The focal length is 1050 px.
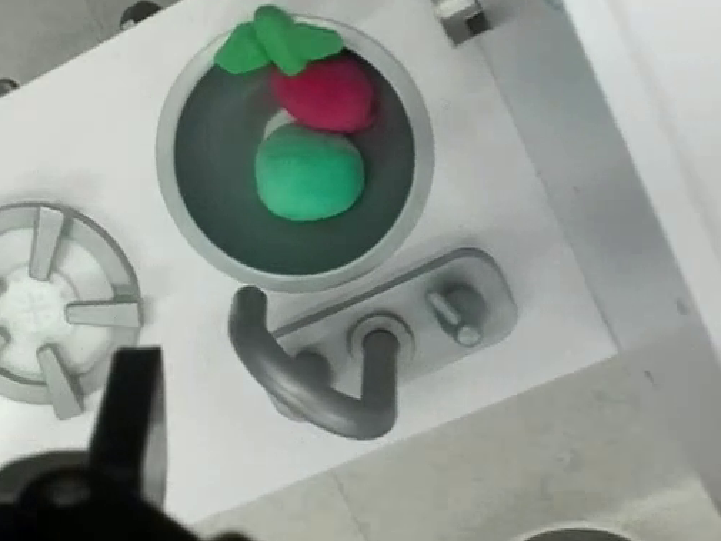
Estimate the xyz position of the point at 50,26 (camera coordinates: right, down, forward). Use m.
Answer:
(-0.309, -0.243, 1.019)

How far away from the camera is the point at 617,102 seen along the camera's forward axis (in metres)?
0.227

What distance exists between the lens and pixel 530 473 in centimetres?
110.2

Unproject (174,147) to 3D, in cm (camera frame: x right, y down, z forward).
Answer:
(-10.9, -7.2, 60.6)

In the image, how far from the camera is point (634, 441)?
1.085 m

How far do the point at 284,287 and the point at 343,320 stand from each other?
4.0 cm

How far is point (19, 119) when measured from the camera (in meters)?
0.614

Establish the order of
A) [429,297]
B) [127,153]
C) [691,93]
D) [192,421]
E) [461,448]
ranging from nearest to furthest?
1. [691,93]
2. [429,297]
3. [127,153]
4. [192,421]
5. [461,448]

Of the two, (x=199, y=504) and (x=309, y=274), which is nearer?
(x=309, y=274)

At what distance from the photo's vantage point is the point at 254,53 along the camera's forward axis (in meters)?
0.578

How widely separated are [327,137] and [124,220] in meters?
0.133

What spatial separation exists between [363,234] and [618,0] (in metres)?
0.401

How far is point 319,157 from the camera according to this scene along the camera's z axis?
0.610m

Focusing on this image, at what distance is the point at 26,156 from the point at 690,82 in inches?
18.77

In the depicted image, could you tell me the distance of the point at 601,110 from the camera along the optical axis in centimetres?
24.1

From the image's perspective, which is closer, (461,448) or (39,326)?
(39,326)

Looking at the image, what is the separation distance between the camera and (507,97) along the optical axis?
562 millimetres

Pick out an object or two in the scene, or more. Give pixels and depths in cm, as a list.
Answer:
- grey faucet (323, 398): 48.2 cm
- grey sink (169, 152): 60.6 cm
